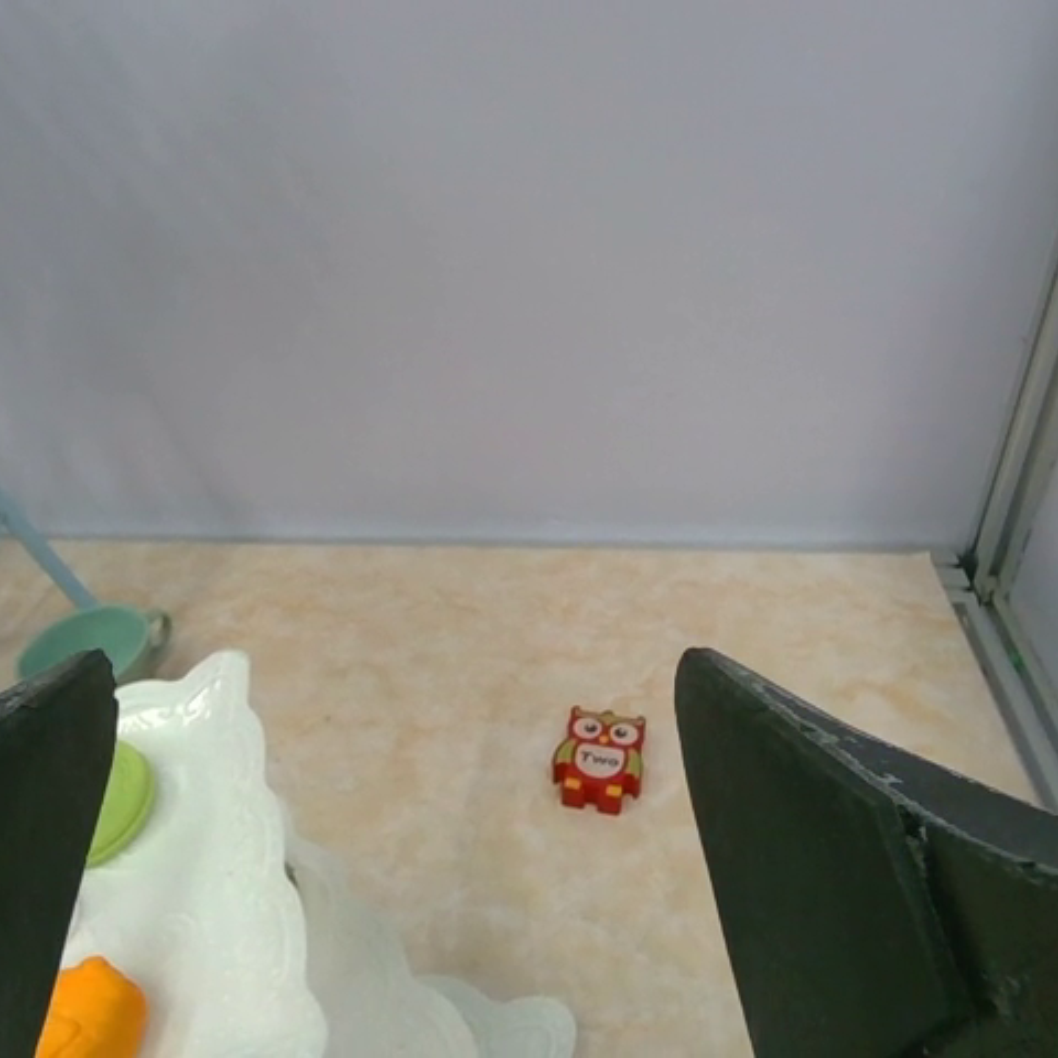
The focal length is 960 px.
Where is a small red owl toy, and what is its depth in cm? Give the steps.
Location: (596, 765)
Opposite edges: (556, 752), (643, 768)
Size in the image = sqrt((643 - 556)**2 + (768 - 752)**2) = 88 px
Actual size ~ 5.4 cm
Distance from the camera = focal length * actual size / size in the image = 960 * 5.4 / 88 = 58.9 cm
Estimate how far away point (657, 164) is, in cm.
65.0
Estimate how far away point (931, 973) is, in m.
0.080
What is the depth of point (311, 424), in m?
0.812
